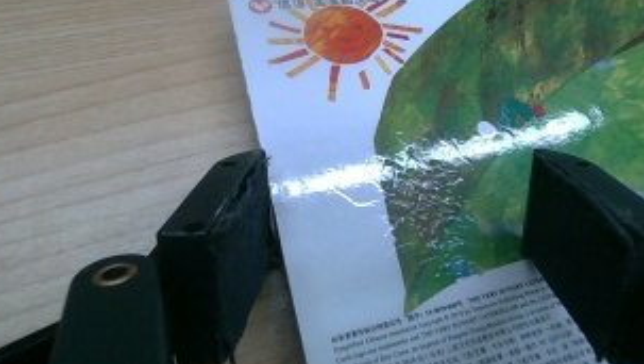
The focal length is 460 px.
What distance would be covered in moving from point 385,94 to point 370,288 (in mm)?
46

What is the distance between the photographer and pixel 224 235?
0.231 feet

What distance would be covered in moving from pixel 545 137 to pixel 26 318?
0.125m

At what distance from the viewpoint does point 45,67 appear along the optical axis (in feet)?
0.441

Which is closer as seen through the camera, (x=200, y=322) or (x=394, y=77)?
(x=200, y=322)

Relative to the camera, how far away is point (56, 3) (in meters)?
0.146

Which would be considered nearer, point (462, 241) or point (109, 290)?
point (109, 290)

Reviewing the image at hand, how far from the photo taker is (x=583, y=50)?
132 mm

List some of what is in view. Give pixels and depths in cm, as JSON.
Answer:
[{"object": "book", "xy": [540, 116], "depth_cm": 11.4}]

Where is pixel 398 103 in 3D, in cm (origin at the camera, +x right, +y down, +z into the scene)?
(1.8, -1.9, 10.9)

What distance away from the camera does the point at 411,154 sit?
4.00 inches

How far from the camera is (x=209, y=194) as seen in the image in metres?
0.078

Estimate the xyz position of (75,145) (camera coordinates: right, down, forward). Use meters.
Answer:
(-0.064, -0.010, 0.123)

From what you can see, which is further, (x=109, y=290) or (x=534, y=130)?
(x=534, y=130)

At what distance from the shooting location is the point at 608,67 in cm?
13.0

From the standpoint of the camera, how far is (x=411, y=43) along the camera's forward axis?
4.74 inches

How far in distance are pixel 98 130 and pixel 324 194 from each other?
6.8cm
